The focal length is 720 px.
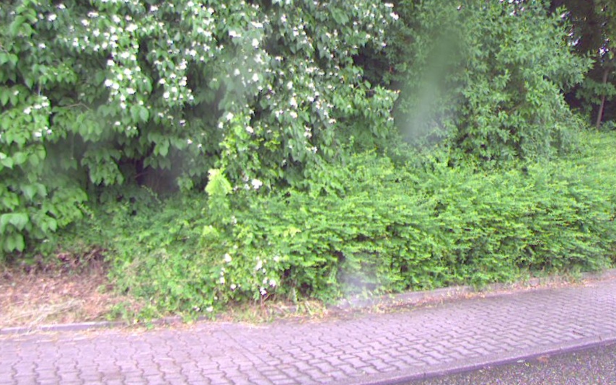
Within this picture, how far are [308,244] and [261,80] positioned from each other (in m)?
1.67

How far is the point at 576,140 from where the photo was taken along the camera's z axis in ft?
36.0

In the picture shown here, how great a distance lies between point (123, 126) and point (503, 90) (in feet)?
16.7

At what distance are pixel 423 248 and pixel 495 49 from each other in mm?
3587

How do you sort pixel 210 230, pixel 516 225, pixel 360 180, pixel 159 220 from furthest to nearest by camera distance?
pixel 516 225 → pixel 360 180 → pixel 159 220 → pixel 210 230

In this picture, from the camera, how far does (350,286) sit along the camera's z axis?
292 inches

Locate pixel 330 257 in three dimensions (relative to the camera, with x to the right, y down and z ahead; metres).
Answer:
(0.23, 0.64, 7.27)

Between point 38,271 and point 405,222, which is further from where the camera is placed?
point 405,222

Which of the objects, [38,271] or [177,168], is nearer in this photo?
[38,271]

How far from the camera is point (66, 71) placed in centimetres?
636

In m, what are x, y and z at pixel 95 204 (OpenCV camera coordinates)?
(-2.22, 0.12, 7.44)

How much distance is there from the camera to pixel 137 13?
683cm

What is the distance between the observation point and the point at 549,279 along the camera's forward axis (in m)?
8.76

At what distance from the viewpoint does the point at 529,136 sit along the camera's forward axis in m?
9.23

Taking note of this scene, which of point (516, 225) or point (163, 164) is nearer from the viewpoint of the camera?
point (163, 164)

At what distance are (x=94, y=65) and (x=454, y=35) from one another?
14.5 ft

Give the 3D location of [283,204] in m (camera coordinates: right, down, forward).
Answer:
(-0.25, 0.12, 7.39)

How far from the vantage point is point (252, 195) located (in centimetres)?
713

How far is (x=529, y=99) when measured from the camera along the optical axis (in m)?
9.21

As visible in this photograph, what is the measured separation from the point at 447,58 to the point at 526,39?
104 centimetres

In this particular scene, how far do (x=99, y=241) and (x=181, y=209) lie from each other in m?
0.86

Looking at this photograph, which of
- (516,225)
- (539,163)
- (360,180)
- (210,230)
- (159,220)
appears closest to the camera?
(210,230)

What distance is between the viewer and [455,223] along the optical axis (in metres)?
7.88
